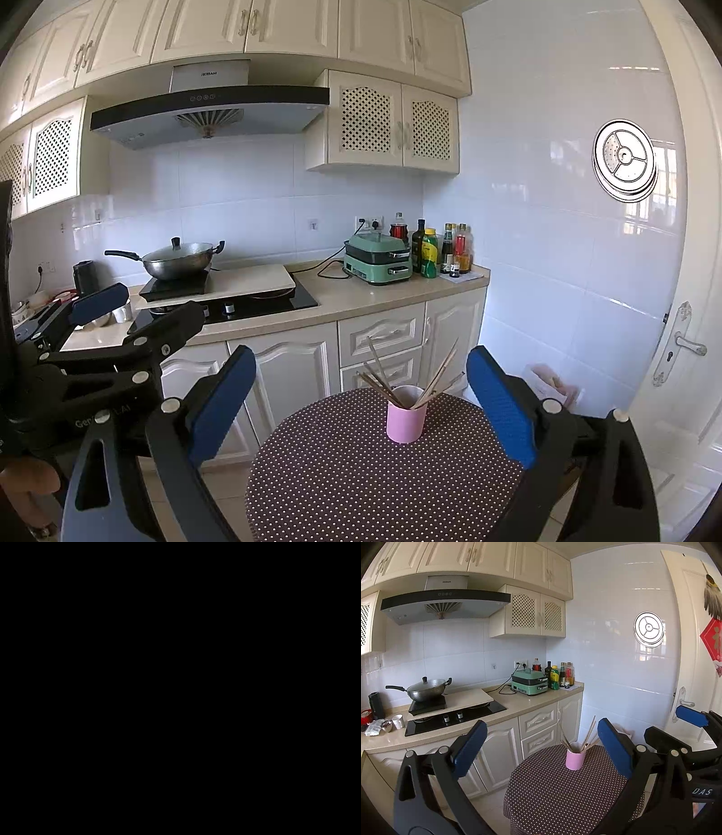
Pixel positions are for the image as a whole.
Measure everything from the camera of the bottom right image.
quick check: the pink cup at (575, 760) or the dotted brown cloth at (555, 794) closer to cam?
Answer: Of the two, the pink cup at (575, 760) and the dotted brown cloth at (555, 794), the one nearest the camera is the dotted brown cloth.
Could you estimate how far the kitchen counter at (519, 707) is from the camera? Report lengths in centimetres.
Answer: Measured from the camera, the kitchen counter at (519, 707) is 99.3 cm away.
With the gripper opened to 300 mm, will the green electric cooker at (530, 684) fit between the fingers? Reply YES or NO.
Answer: YES
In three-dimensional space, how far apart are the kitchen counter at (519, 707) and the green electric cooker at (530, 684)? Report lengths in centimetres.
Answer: The distance of the kitchen counter at (519, 707) from the green electric cooker at (530, 684) is about 24.4 cm.
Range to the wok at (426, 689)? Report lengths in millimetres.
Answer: From the lens, the wok at (426, 689) is about 639 mm away.
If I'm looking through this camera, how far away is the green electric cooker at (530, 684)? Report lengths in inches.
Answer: The green electric cooker at (530, 684) sits 45.8 in from the camera.
